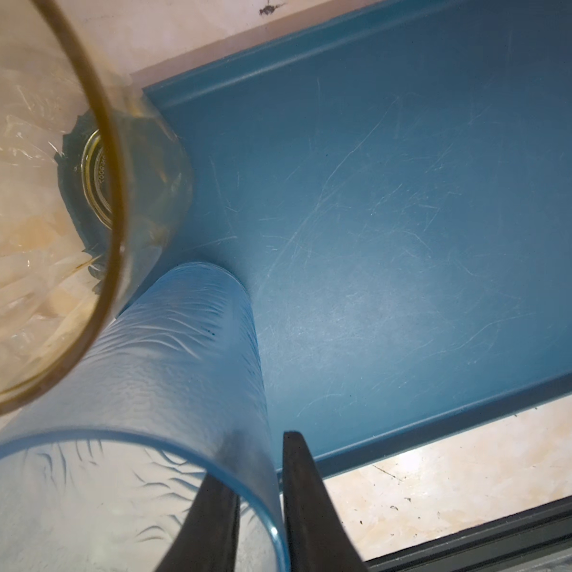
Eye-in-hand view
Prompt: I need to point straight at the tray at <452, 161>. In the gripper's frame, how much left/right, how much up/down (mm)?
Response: Move the gripper 116 millimeters to the right and 58 millimeters up.

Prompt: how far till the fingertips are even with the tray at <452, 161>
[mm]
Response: 135 millimeters forward.

